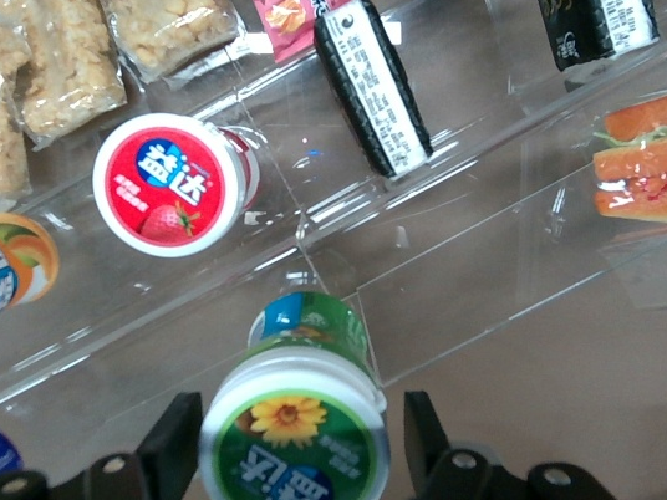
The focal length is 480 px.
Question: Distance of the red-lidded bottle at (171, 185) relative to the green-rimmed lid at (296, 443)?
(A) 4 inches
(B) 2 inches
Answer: A

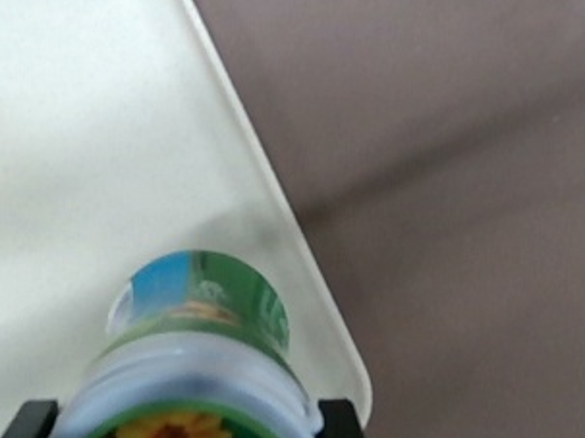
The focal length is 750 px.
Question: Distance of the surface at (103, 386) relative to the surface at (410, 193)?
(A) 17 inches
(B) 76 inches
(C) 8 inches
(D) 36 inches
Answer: C

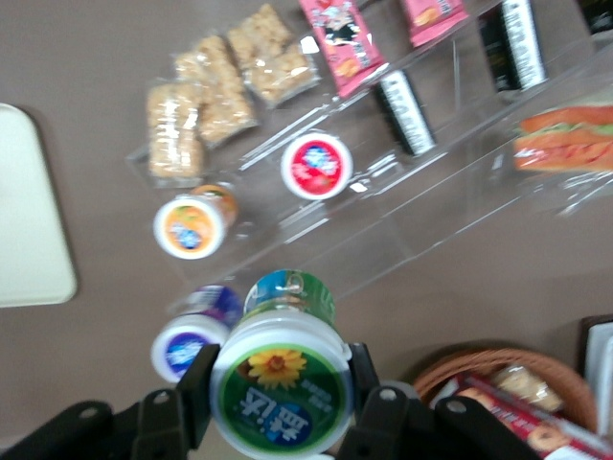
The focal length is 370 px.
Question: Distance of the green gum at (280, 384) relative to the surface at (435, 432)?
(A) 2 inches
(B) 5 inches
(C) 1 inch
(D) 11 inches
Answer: A

